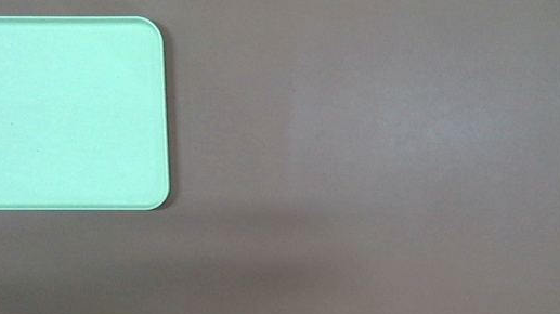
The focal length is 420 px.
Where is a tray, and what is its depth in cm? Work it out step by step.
Position in the image: (81, 105)
Opposite edges: (81, 17), (81, 209)
Size in pixels = 209 - 17 = 192 px
True size ≈ 26.7 cm
Distance = focal length × true size / size in pixels = 420 × 26.7 / 192 = 58.4 cm
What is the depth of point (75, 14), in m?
0.57
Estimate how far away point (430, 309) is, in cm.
61.4
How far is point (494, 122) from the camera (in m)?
0.58
